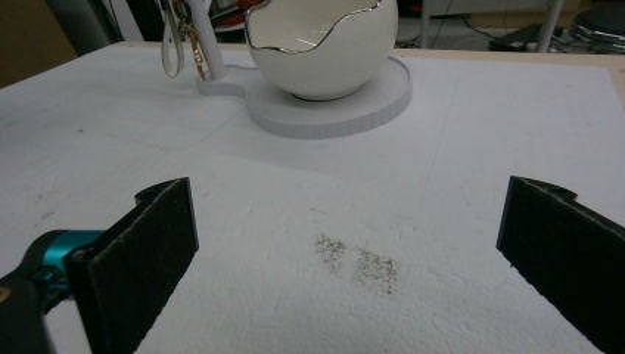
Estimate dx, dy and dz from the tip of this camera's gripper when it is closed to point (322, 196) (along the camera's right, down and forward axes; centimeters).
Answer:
(-0.2, 0.8, 10.9)

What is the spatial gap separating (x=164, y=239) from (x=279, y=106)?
23.9 centimetres

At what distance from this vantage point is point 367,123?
0.895 feet

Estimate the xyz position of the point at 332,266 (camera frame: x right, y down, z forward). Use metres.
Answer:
(0.011, 0.050, 0.178)

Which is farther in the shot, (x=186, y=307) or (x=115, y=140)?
(x=115, y=140)

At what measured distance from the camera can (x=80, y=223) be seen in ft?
0.769

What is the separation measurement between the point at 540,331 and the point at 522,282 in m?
0.024

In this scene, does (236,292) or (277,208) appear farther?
(277,208)

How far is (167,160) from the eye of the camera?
284 millimetres

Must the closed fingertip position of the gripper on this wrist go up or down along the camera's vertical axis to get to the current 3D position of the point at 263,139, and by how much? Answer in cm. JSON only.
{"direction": "up", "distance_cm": 4.0}

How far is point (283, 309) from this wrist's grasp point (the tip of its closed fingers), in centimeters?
8.2

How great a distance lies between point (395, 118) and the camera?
284mm

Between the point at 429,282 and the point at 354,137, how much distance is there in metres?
0.140

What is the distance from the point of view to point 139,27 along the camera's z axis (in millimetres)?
1252

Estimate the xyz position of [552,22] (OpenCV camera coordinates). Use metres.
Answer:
(1.140, -0.731, 1.514)

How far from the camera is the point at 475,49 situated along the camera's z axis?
6.333 feet

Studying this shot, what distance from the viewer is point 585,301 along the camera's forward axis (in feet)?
0.217

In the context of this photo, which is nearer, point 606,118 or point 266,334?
point 266,334

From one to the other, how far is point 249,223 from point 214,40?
0.824 ft

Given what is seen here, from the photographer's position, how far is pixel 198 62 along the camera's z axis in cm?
36.6

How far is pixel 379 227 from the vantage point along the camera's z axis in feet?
0.637

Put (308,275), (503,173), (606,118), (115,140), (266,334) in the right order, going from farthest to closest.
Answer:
(115,140) → (606,118) → (503,173) → (308,275) → (266,334)

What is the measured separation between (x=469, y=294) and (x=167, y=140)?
282mm

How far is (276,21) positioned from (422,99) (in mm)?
162

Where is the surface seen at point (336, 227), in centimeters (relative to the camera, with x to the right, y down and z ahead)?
(1.5, 3.2, 19.9)

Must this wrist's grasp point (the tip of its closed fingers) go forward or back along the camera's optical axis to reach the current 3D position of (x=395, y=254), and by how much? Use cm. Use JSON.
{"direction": "forward", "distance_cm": 6.6}

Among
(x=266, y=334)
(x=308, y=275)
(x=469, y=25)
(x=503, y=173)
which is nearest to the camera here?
(x=266, y=334)
